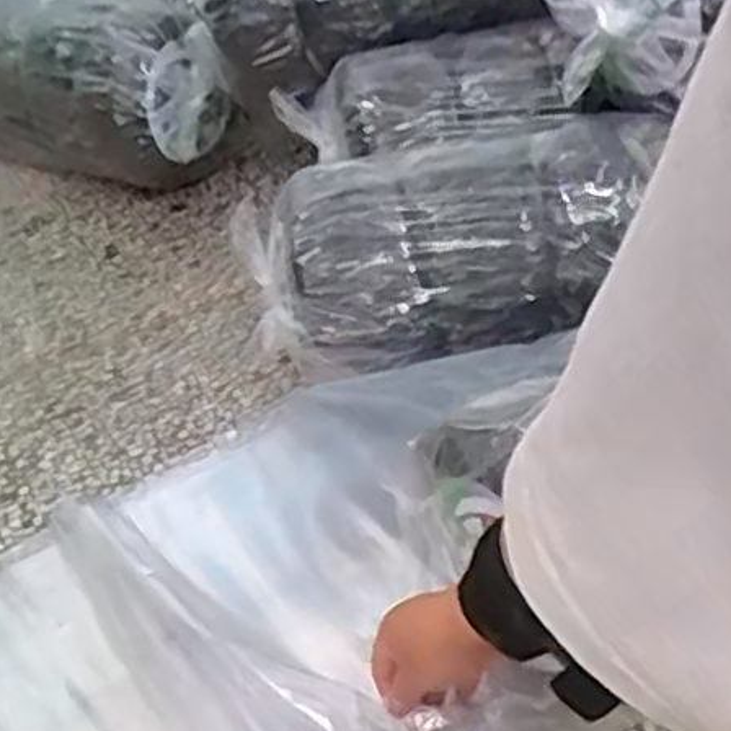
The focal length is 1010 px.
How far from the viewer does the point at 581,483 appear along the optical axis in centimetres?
35.1

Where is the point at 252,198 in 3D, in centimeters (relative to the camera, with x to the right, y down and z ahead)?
(-13.5, -19.8, 121.9)

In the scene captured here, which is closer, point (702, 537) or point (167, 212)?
point (702, 537)

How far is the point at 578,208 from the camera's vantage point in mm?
815

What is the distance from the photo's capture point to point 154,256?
110.3cm

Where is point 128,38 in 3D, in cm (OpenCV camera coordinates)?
(-24.9, -34.2, 108.0)

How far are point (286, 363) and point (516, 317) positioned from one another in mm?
246

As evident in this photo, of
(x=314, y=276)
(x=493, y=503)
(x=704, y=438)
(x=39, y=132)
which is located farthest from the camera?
(x=39, y=132)

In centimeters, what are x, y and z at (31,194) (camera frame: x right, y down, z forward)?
(-39.7, -20.2, 120.8)

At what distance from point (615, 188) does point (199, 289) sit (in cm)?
44.0

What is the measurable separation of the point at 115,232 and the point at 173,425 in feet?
1.108

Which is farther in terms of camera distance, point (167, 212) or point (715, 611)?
point (167, 212)

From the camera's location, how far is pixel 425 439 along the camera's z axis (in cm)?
61.8

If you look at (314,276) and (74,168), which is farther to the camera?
(74,168)

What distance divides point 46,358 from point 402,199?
1.298 feet

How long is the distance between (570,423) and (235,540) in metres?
0.481

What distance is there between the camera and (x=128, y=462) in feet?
2.827

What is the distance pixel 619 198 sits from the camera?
81.7 cm

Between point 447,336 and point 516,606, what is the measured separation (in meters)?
0.343

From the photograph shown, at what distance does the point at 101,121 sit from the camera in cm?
109.5

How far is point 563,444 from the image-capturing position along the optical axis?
0.362 meters

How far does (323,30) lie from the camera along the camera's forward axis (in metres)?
1.055

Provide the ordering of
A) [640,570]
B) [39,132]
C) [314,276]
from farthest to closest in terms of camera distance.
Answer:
[39,132] → [314,276] → [640,570]
